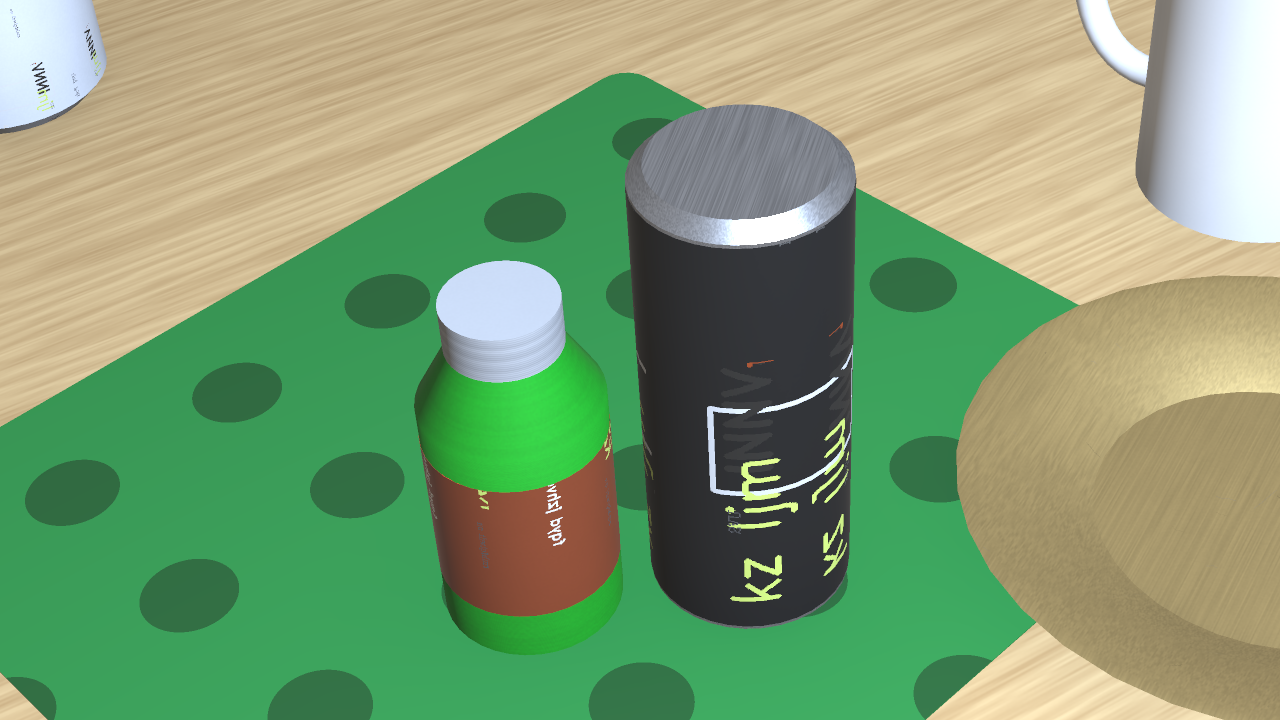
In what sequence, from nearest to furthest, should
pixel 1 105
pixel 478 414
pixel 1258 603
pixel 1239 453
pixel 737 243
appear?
pixel 737 243 → pixel 478 414 → pixel 1258 603 → pixel 1239 453 → pixel 1 105

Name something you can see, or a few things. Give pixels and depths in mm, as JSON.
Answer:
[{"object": "bottle", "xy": [519, 465], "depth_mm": 506}]

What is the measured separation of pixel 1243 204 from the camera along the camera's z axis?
656 millimetres

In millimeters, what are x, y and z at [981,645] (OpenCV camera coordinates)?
(88, 74, 546)

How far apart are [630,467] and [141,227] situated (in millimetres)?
204

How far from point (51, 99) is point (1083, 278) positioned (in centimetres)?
36.0

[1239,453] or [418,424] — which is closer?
[418,424]

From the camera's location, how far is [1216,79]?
0.634 m

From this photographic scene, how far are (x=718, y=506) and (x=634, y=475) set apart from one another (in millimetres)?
82

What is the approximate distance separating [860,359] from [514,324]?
16.6 centimetres

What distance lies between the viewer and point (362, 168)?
2.362 ft

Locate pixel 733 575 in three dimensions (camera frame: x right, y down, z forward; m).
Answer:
(0.024, 0.055, 0.536)

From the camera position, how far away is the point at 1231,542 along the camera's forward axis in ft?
1.846

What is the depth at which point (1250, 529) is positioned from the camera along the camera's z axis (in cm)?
56.6

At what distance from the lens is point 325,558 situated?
58.1cm

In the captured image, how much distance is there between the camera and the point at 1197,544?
563mm

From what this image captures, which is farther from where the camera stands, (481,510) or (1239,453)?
(1239,453)

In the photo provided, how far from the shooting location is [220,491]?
60.4 cm
